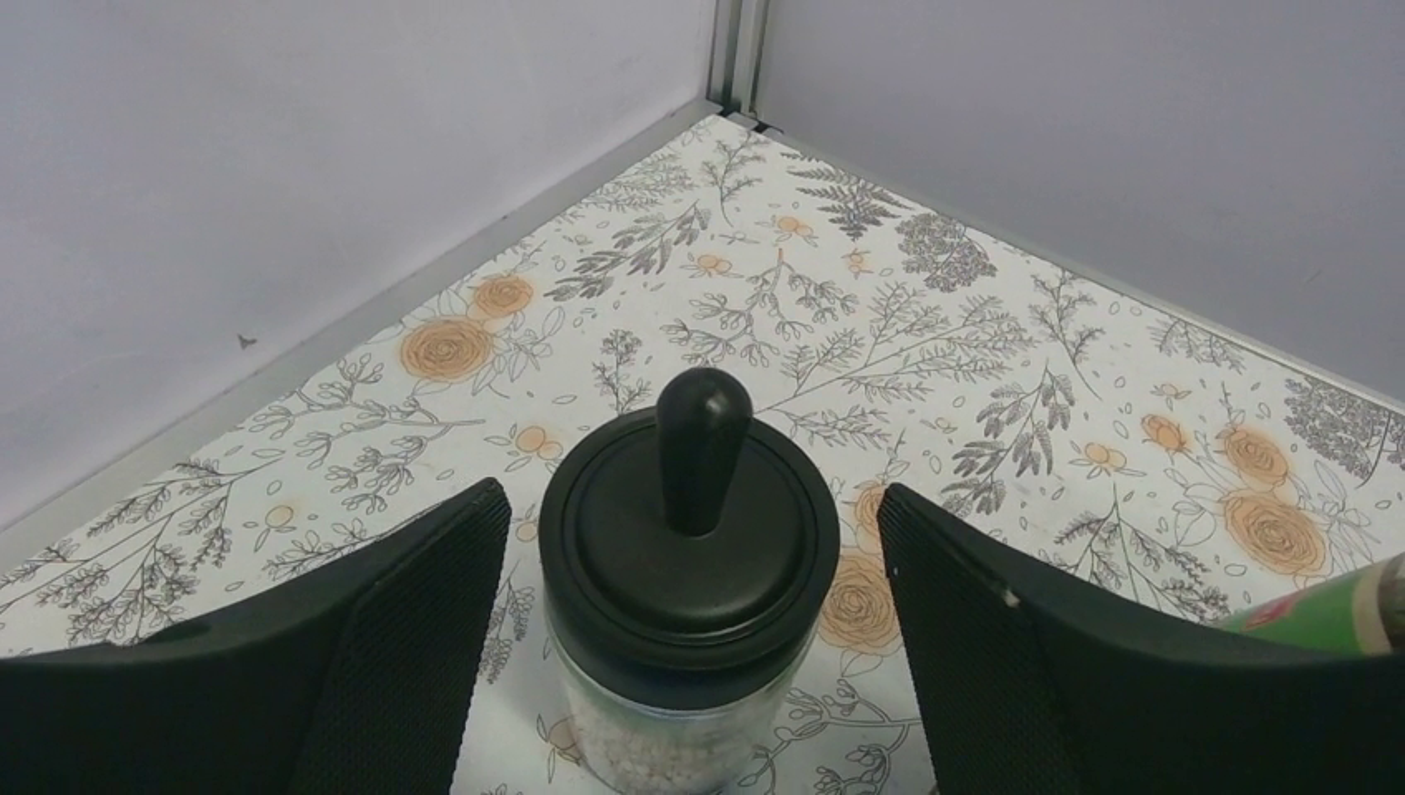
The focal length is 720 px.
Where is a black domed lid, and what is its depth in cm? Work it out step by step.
Position in the image: (690, 522)
Edge pixels: (571, 658), (797, 449)
Size in pixels = sqrt((797 - 571)^2 + (658 - 449)^2) = 308 px
Actual size: about 6.3 cm
Distance from the camera = focal length * actual size / size in pixels = 720 * 6.3 / 308 = 14.7 cm
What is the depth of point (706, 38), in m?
0.49
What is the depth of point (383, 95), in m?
0.31
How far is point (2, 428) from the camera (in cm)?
24.8
